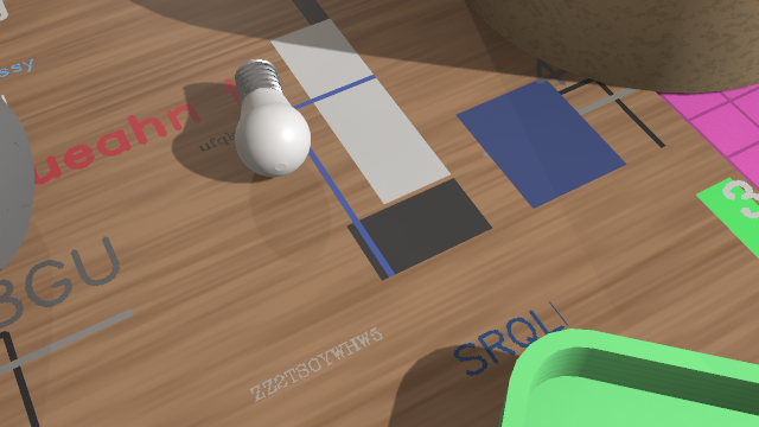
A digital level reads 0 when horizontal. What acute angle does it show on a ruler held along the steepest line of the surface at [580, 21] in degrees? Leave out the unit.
79
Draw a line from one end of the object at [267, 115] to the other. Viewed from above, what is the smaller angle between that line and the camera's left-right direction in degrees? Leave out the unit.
75
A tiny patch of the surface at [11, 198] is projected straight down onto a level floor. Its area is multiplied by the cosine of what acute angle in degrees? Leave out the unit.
90
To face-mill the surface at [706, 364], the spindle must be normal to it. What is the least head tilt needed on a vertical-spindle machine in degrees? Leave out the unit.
1
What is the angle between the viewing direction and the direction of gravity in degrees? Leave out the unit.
36
